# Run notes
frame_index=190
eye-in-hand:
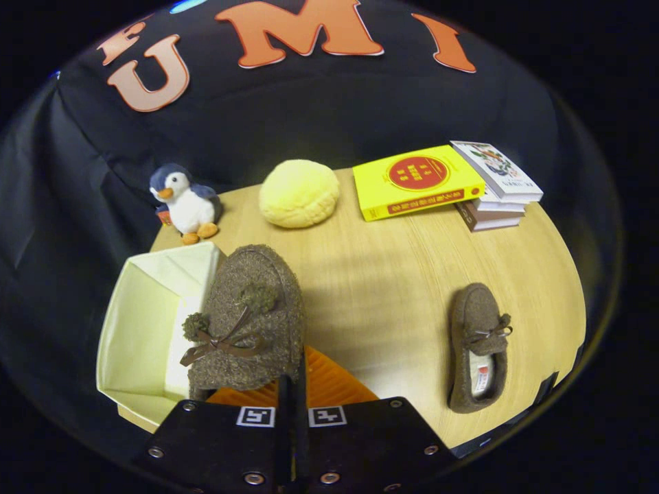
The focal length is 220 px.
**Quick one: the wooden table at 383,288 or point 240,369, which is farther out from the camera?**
The wooden table at 383,288

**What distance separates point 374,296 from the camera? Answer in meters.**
0.348 m

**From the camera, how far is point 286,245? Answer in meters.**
0.442 m

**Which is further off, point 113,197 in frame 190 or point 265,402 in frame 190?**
Point 113,197 in frame 190

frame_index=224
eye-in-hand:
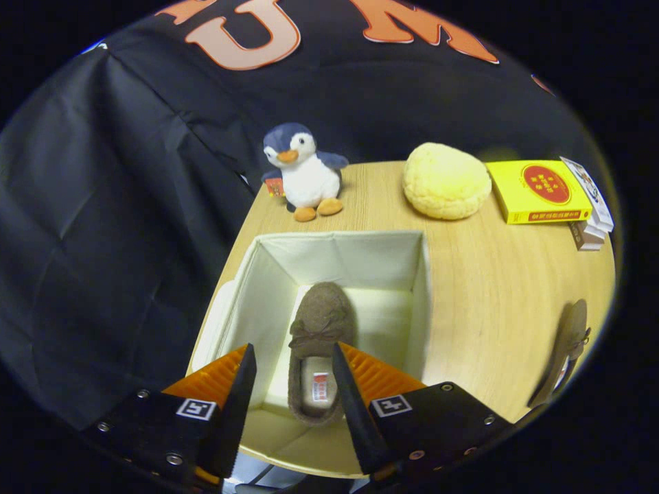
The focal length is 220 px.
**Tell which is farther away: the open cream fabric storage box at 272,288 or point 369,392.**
The open cream fabric storage box at 272,288

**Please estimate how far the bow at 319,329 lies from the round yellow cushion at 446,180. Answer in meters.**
0.315 m

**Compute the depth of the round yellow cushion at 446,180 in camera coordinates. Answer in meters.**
0.313 m

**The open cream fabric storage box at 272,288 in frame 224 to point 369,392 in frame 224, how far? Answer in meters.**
0.218 m

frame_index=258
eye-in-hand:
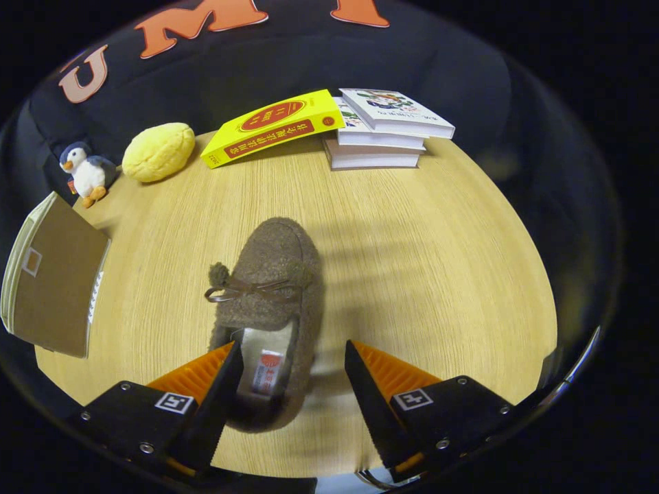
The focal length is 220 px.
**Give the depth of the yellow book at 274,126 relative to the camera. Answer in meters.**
0.297 m

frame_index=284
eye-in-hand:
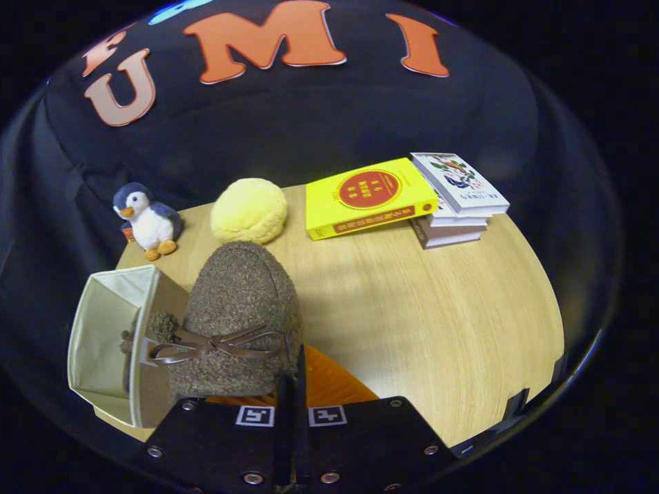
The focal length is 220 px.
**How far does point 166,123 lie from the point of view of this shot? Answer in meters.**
0.415 m

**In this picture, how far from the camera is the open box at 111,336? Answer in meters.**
0.228 m

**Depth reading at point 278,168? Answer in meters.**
0.596 m

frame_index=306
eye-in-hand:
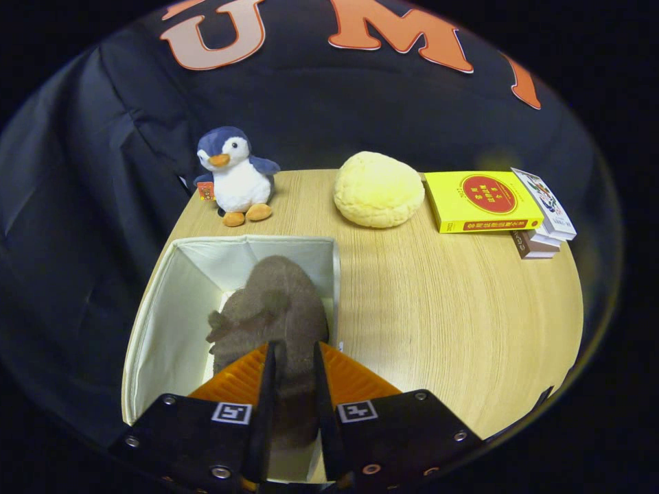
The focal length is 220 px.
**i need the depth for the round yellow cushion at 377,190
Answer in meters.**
0.351 m

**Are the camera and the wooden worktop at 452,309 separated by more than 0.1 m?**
Yes

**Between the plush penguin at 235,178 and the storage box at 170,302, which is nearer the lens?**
The storage box

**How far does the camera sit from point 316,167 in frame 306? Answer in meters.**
0.624 m

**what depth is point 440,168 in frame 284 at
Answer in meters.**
0.471 m

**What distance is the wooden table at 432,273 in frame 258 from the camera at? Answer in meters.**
0.242 m

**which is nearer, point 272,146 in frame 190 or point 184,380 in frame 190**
Point 184,380 in frame 190

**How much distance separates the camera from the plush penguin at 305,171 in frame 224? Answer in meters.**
0.399 m

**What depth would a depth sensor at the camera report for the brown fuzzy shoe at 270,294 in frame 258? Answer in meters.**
0.158 m

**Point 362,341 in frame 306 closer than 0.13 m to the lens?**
No

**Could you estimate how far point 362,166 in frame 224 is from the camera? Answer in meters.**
0.541 m

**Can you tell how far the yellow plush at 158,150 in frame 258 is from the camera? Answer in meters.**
0.290 m

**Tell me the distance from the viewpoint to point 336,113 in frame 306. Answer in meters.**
0.472 m

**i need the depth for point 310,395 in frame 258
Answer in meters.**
0.172 m

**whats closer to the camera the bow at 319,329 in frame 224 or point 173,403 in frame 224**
Point 173,403 in frame 224

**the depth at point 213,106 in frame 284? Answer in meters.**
0.409 m

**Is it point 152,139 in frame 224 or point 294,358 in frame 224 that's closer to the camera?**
Point 294,358 in frame 224

